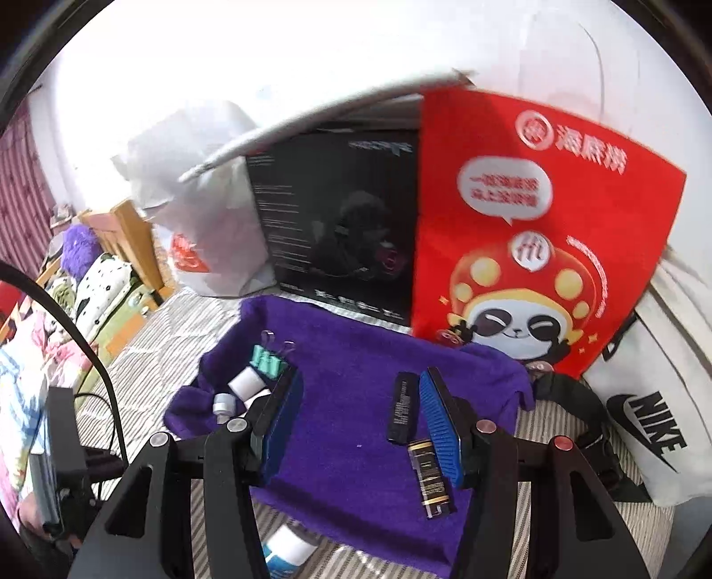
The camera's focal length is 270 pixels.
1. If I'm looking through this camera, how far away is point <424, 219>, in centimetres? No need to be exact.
~22 centimetres
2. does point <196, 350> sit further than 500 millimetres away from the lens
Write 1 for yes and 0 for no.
0
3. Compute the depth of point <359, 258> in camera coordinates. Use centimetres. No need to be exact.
~31 centimetres
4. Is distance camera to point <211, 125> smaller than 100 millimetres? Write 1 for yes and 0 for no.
0
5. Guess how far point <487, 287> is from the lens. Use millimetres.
~233 millimetres
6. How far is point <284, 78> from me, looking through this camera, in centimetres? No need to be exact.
~28 centimetres
